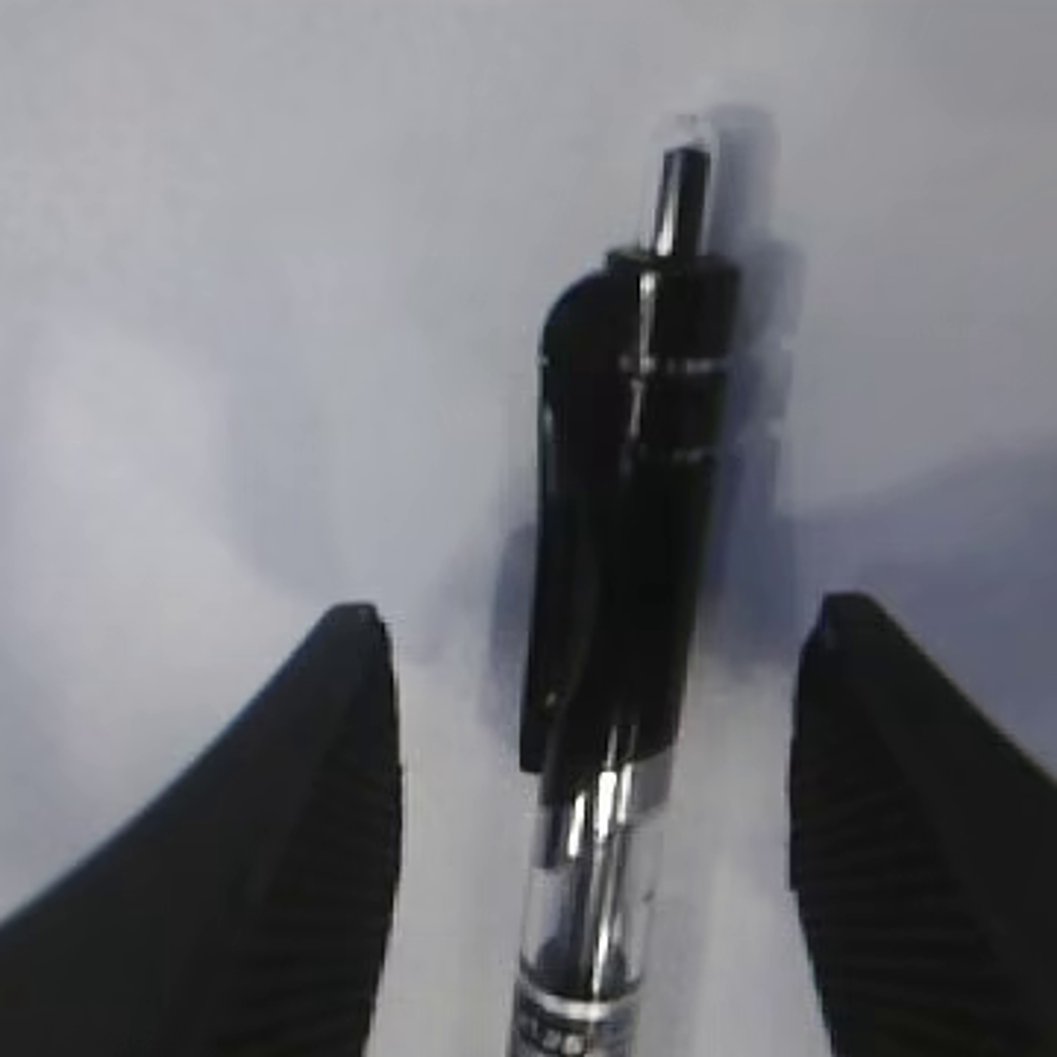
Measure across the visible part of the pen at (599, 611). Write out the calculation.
Physical span ≈ 1.3 cm
Edges: (536, 604), (691, 623)
Apparent span = √((691 − 536)² + (623 − 604)²) = 156 px
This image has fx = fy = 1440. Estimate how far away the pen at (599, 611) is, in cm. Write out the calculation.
Distance from the camera = focal length × physical span ÷ apparent span = 1440 × 1.3 ÷ 156 = 12.0 cm
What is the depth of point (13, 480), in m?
0.139
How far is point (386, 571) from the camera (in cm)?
13.5
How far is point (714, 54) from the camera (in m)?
0.121
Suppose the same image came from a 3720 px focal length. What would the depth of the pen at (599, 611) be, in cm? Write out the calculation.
Distance from the camera = focal length × physical span ÷ apparent span = 3720 × 1.3 ÷ 156 = 31.0 cm
